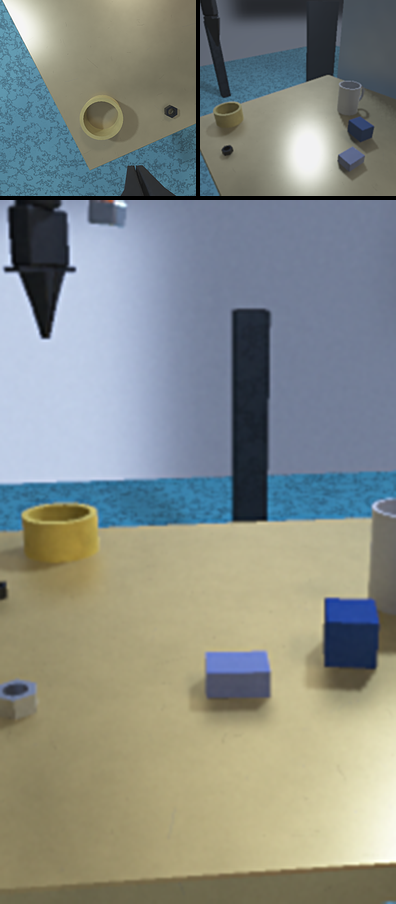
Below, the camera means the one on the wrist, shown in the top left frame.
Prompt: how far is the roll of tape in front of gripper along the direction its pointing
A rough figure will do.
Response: 236 millimetres

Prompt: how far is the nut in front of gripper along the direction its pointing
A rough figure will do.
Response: 255 millimetres

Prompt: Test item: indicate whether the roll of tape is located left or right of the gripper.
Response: Left

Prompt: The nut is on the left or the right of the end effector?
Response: Right

